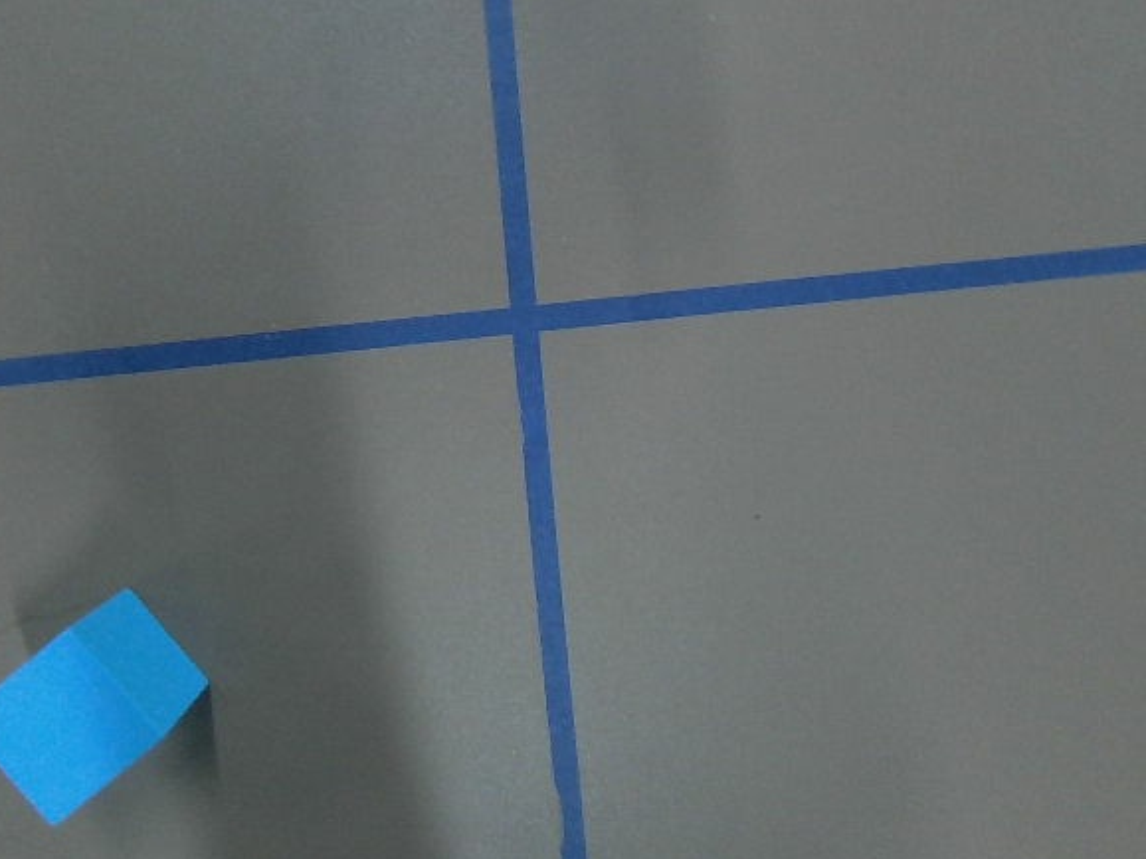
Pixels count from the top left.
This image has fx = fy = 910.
[request] In the real world, how wide is the blue block at pixel <84, 707> in centimeters?
[reply] 4.8
[request] The blue block at pixel <84, 707> is how far from the camera in centimeters?
[reply] 29.6
